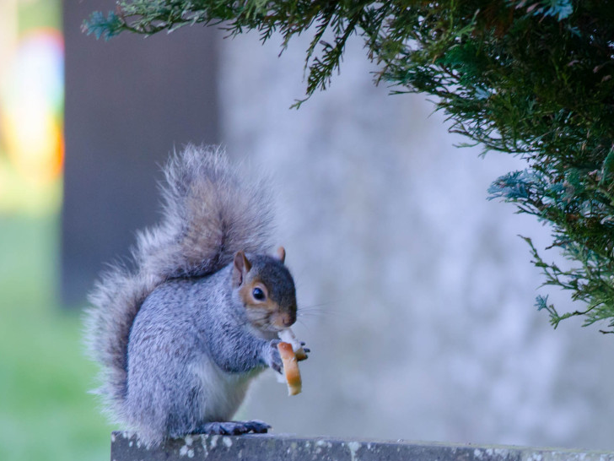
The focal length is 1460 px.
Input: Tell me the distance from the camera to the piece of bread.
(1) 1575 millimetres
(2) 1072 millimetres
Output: (2)
